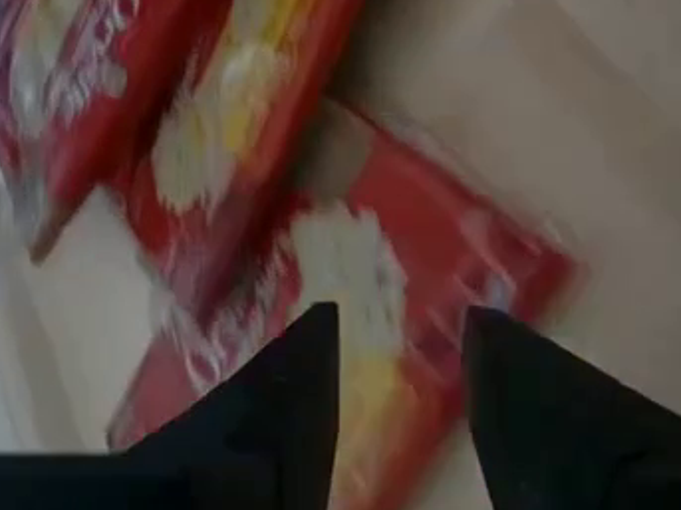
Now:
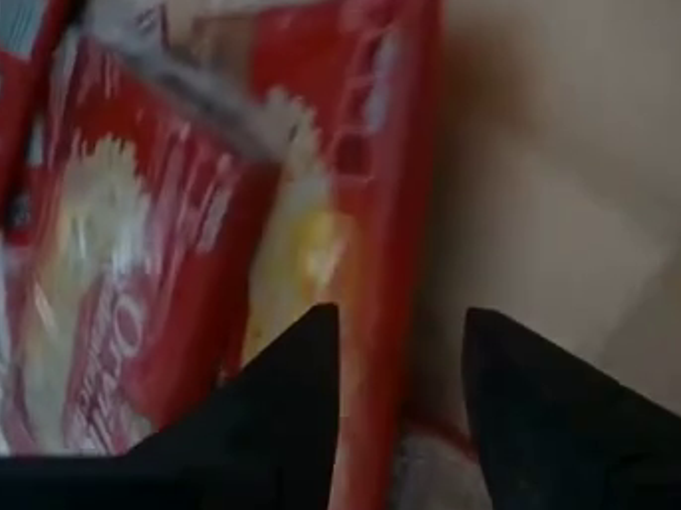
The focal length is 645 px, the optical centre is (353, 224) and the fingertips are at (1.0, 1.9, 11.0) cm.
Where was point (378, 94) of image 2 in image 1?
out of view
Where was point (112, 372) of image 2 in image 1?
[103, 37]
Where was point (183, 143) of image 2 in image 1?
out of view
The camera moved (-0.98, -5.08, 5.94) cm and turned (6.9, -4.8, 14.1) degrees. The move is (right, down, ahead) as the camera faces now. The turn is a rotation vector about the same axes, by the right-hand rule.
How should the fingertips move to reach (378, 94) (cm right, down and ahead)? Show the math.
In image 1: out of view, so can't triangulate
Estimated depth: about 12.3 cm
Right of the camera = (x - centre x) * depth / focal length = (378 - 353) * 12.3 / 645 = 0.5 cm
Down from the camera = (y - centre y) * depth / focal length = (94 - 224) * 12.3 / 645 = -2.5 cm
Offset = (right, down, depth) - fingertips = (0.5, -2.5, 12.3) - (1.0, 1.9, 11.0) = (-0.5, -4.4, 1.3) cm
Is that point where the fingertips would close? no
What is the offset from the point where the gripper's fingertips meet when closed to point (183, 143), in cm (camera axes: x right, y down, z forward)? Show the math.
In image 1: out of view, so can't triangulate
Estimated depth: about 16.3 cm
Right of the camera = (x - centre x) * depth / focal length = (183 - 353) * 16.3 / 645 = -4.3 cm
Down from the camera = (y - centre y) * depth / focal length = (143 - 224) * 16.3 / 645 = -2.0 cm
Offset = (right, down, depth) - fingertips = (-4.3, -2.0, 16.3) - (1.0, 1.9, 11.0) = (-5.3, -3.9, 5.3) cm
Is that point where the fingertips would close? no
